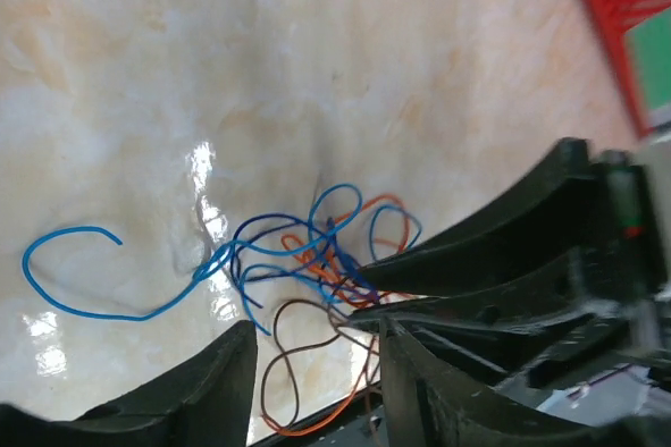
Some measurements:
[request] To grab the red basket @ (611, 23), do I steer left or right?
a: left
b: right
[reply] b
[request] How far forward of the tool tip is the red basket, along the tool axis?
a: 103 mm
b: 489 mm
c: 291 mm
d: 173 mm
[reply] c
